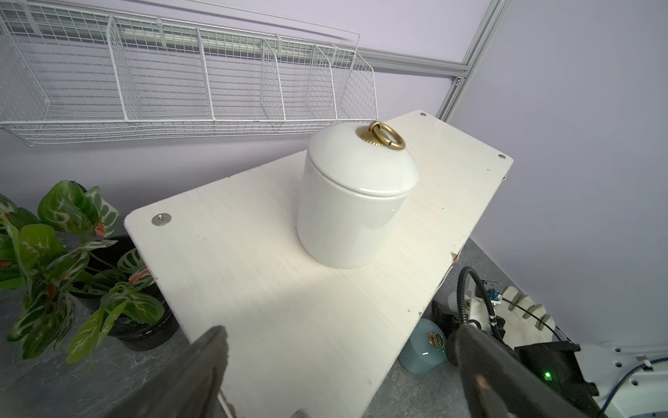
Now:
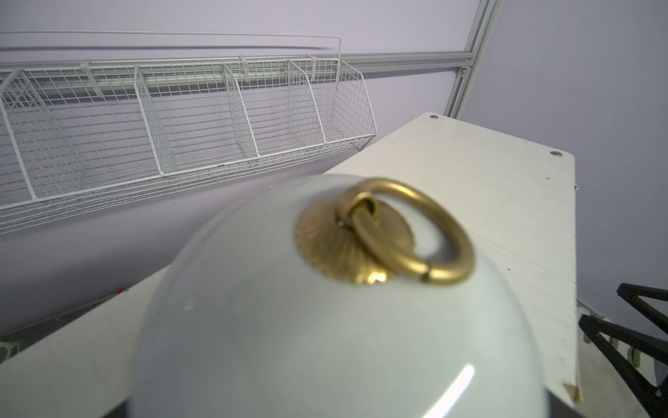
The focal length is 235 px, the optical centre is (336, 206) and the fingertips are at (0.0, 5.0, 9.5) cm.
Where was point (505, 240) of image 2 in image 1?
[445, 195]
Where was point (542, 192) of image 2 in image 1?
[480, 176]
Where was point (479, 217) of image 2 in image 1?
[434, 181]
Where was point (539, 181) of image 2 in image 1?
[481, 170]
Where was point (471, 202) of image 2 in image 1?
[432, 173]
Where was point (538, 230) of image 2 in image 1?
[468, 195]
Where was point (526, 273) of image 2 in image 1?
[452, 212]
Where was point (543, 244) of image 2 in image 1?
[468, 201]
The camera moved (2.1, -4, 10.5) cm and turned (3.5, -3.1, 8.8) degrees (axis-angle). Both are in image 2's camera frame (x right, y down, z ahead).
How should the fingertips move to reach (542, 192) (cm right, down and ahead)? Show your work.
In image 1: (480, 176)
Lens distortion: small
Without the rotation = (480, 176) rotated by (-3.5, 3.1, -8.8) degrees = (491, 166)
Disparity in x = 491 − 542 = -51 px
Pixels from centre = 491 − 336 = 155 px
Depth = (focal length × move right − pixels from centre × move ahead) / disparity = (235 × 2.1 − 155 × 10.5) / (-51) = (493.5 − 1627.5) / (-51) = -1134 / (-51) = 22.2 cm
Right of the camera = (x − centre x) × depth / focal length = (542 − 336) × 22.2 / 235 = 19.5 cm
Down from the camera = (y − centre y) × depth / focal length = (192 − 206) × 22.2 / 235 = -1.3 cm
Offset = (right, down, depth) − fingertips = (19.5, -1.3, 22.2) − (0.0, 5.0, 9.5) = (19.5, -6.3, 12.7) cm
Between the fingers? no
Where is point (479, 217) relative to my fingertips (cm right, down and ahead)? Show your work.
In image 1: (434, 181)
Lens distortion: small, but non-square pixels can throw off triangulation
Estimated depth ≈ 19.1 cm
Right of the camera = (x − centre x) × depth / focal length = (479 − 336) × 19.1 / 235 = 11.6 cm
Down from the camera = (y − centre y) × depth / focal length = (217 − 206) × 19.1 / 235 = 0.9 cm
Offset = (right, down, depth) − fingertips = (11.6, 0.9, 19.1) − (0.0, 5.0, 9.5) = (11.6, -4.1, 9.6) cm
Between the fingers? no
